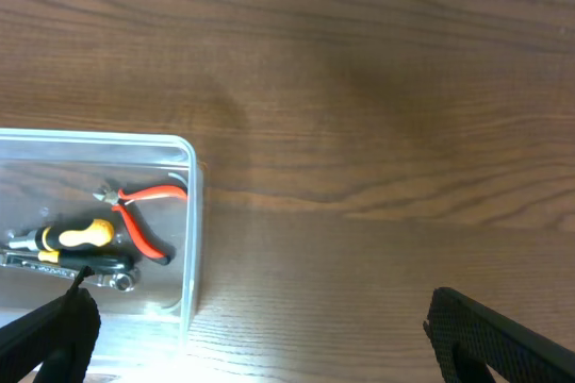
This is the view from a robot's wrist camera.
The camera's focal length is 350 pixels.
Input: I need the approach-axis distance from the fingertips to the container at (x=13, y=179).
A. 27.2 cm
B. 44.2 cm
Output: A.
Input: What's the z-distance of the screwdriver at (x=86, y=234) from the camera?
A. 34.0 cm
B. 74.0 cm
Output: A.
Input: How far does the hand have to reach forward to get level with the pliers at (x=110, y=196)?
A. 26.0 cm
B. 99.1 cm
C. 193.3 cm
D. 50.8 cm
Output: A.
Input: What's the horizontal offset of the container at (x=13, y=179) from the tool tip in this view?
A. 27.2 cm right
B. 27.2 cm left
Output: B.
Input: Determine the left-right offset of the pliers at (x=110, y=196) from the fingertips.
A. 16.2 cm right
B. 16.2 cm left
Output: B.
